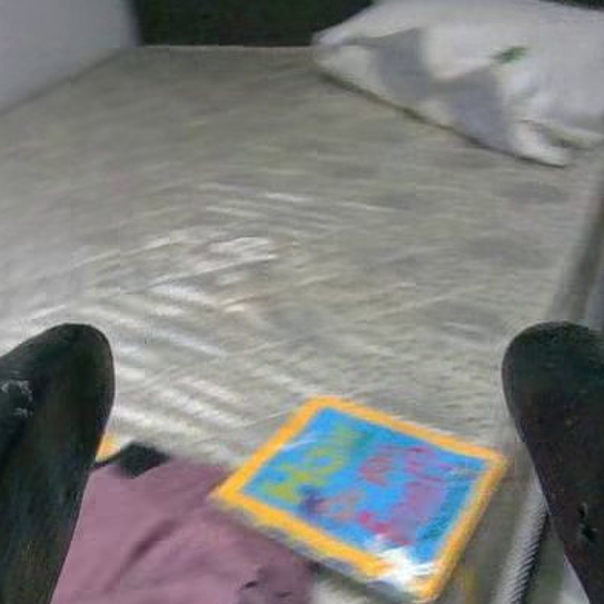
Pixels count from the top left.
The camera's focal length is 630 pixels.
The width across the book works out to 18.3 cm.
